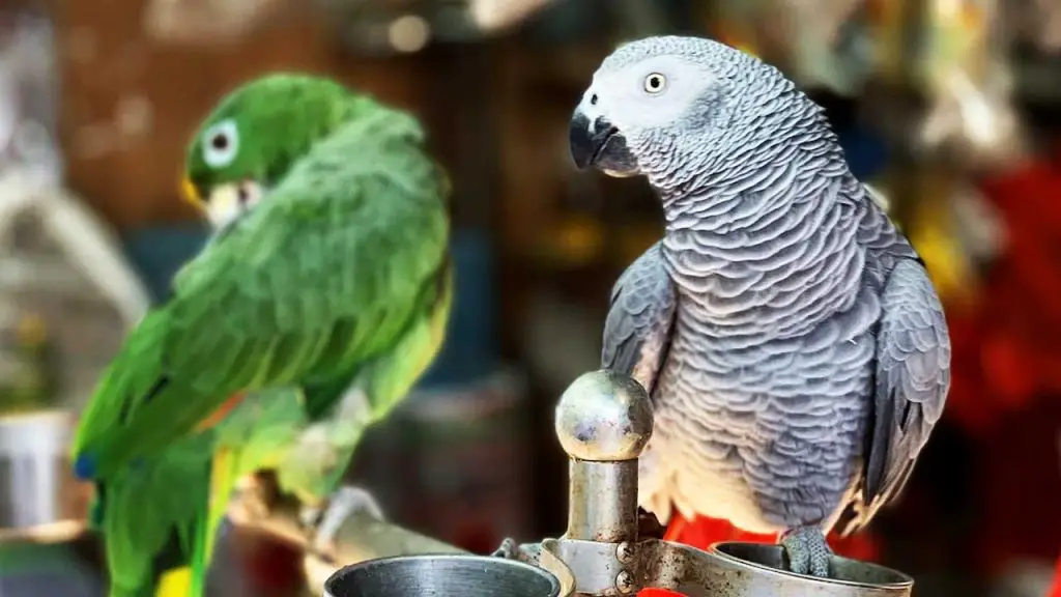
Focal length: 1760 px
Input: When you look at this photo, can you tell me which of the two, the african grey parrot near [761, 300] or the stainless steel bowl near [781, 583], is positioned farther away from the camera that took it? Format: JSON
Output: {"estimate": "african grey parrot"}
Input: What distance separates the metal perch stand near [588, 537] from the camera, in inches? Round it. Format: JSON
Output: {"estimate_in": 31}
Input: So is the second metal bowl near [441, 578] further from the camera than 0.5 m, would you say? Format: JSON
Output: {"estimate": true}
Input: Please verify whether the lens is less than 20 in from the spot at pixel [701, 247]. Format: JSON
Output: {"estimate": false}
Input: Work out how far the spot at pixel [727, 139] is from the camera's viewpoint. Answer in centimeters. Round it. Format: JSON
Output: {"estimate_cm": 84}
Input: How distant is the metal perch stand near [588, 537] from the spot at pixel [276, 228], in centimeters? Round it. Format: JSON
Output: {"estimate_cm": 41}
